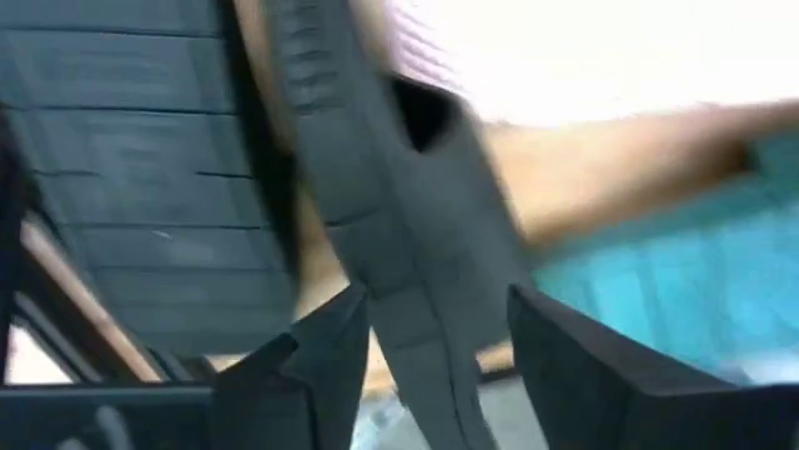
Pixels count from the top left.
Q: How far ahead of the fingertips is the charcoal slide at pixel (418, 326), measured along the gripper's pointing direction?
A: 2.5 cm
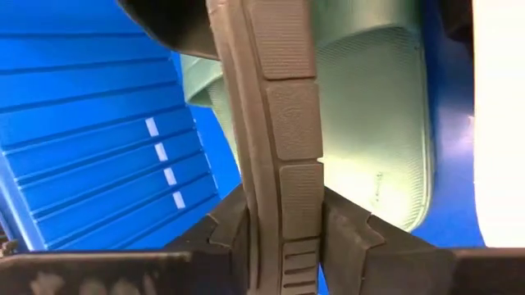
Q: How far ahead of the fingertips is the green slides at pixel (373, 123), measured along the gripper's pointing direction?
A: 7.5 cm
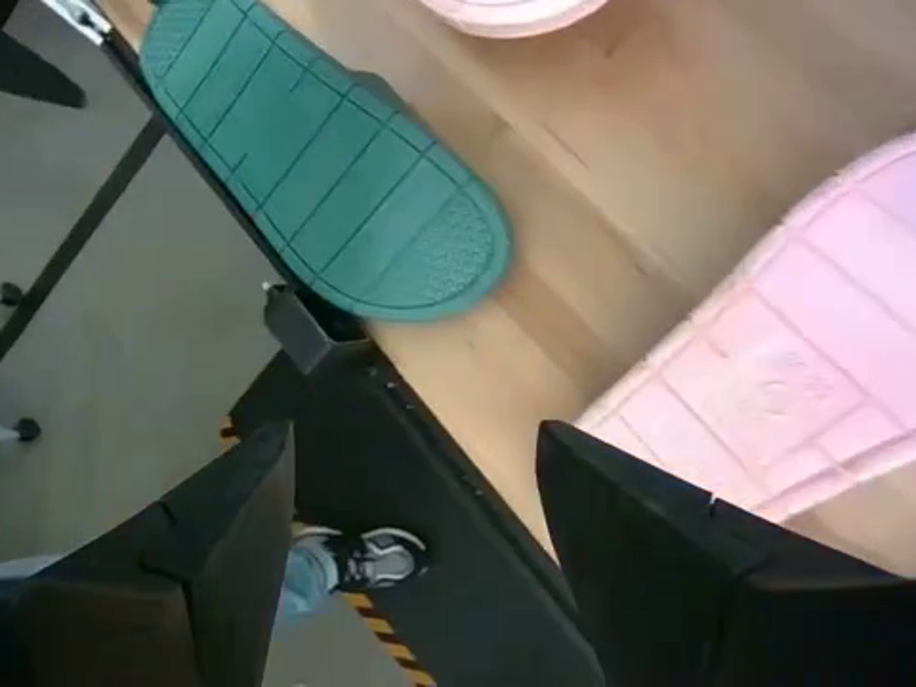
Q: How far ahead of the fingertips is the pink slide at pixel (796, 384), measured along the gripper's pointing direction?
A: 11.6 cm
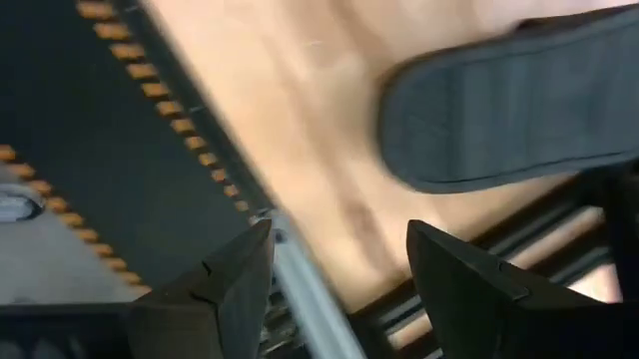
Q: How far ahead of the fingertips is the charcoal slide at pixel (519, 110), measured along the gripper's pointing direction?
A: 8.1 cm
